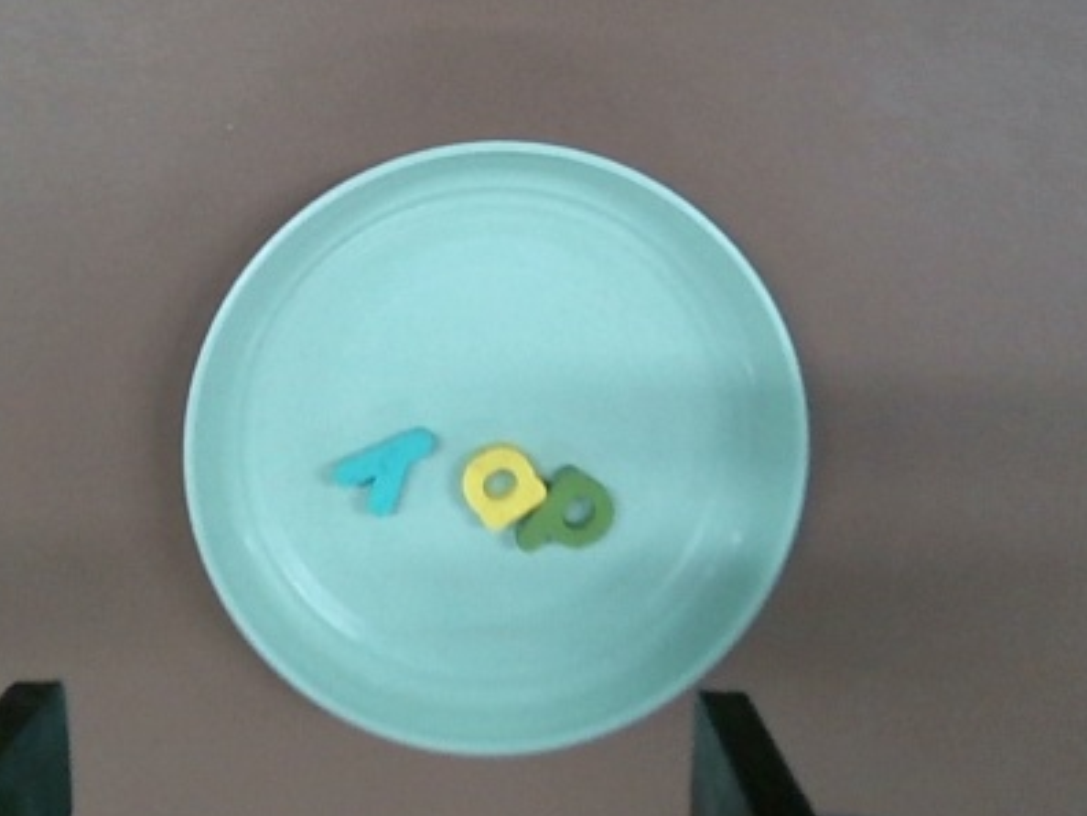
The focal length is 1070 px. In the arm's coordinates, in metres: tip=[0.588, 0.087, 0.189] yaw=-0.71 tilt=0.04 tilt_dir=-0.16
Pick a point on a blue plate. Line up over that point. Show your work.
Blue plate: pixel (528, 295)
Going straight down, the gripper lands at: (400, 453)
Gap right in the image ≈ 0.043 m
Gap up in the image ≈ 0.051 m
Image right, in the arm's axes = (cos(yaw), sin(yaw)) = (cos(-0.71), sin(-0.71)) = (0.758, -0.652)
Image up, in the arm's axes = (-sin(yaw), cos(yaw)) = (0.652, 0.758)
Move = gap right · image right + gap up · image up = 0.043 · (0.758, -0.652) + 0.051 · (0.652, 0.758) = (0.066, 0.011) m
New position = tip + move = (0.588, 0.087) + (0.066, 0.011) = (0.654, 0.098) m
Distance to move = √(0.066² + 0.011²) = 0.067 m
Lined up before moving (within 0.02 m)? 0.067 ≥ 0.02, so no
